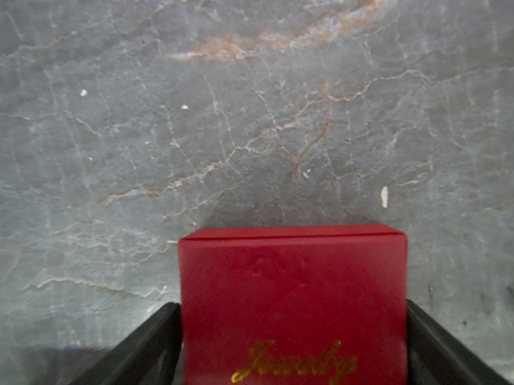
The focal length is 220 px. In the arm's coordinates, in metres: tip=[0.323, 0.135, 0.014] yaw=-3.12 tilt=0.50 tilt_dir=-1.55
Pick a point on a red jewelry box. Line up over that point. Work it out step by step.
Red jewelry box: pixel (293, 297)
Where the gripper would land: (289, 312)
Gap right in the image ≈ 0.001 m
Gap up in the image ≈ 0.013 m
Image right, in the arm's axes = (cos(yaw), sin(yaw)) = (cos(-3.12), sin(-3.12)) = (-1.000, -0.022)
Image up, in the arm's axes = (-sin(yaw), cos(yaw)) = (0.022, -1.000)
Move = gap right × image right + gap up × image up = 0.001 × (-1.000, -0.022) + 0.013 × (0.022, -1.000) = (-0.001, -0.013) m
Target = tip + move = (0.323, 0.135) + (-0.001, -0.013) = (0.322, 0.122) m
Distance to move = √((-0.001)² + (-0.013)²) = 0.013 m
Lined up to begin with (within 0.02 m)? 0.013 < 0.02, so yes
